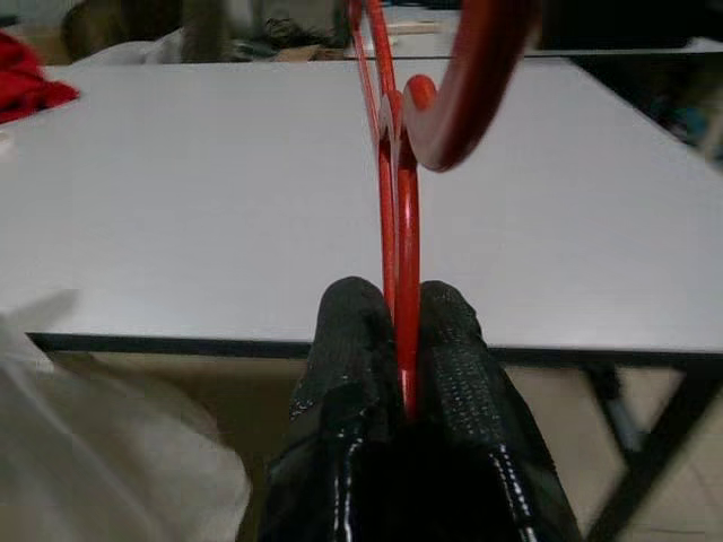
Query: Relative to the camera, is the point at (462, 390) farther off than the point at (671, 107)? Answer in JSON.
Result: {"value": false}
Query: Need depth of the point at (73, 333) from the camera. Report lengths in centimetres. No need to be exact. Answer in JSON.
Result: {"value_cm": 29}
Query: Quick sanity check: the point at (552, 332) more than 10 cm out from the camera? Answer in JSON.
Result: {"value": true}
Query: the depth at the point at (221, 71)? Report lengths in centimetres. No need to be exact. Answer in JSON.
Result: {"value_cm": 84}
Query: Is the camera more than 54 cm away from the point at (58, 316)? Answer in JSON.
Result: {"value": false}
